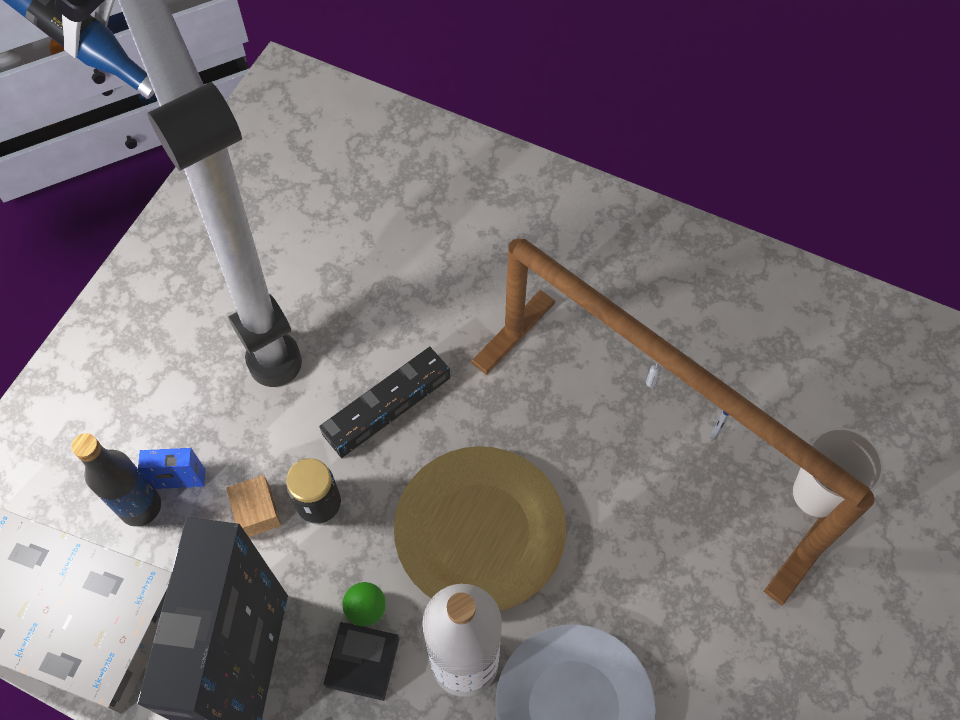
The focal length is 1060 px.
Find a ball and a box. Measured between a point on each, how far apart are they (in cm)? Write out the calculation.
Ball: pixel (364, 604), depth ≈ 136.1 cm
Box: pixel (361, 661), depth ≈ 135.6 cm
Difference across the image ≈ 7.2 cm
Depth difference = 136.1 − 135.6 = 0.5 cm
Total distance = √(difference across the image² + depth difference²) = √(7.2² + 0.5²) = 7.2 cm
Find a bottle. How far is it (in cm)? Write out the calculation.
Location: (463, 638)
Edges: (425, 640), (500, 640)
Apparent size = 500 − 425 = 75 px
Actual size ≈ 8.2 cm
Depth = focal length × actual size ÷ apparent size = 1060 × 8.2 ÷ 75 = 115.9 cm
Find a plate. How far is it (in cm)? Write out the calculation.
Location: (480, 525)
Edges: (396, 510), (564, 541)
Apparent size = √((564 − 396)² + (541 − 510)²) = 171 px
Actual size ≈ 23.3 cm
Depth = focal length × actual size ÷ apparent size = 1060 × 23.3 ÷ 171 = 144.4 cm
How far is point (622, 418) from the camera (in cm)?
153.6
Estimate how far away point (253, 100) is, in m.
1.792
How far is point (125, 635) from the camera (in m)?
1.345
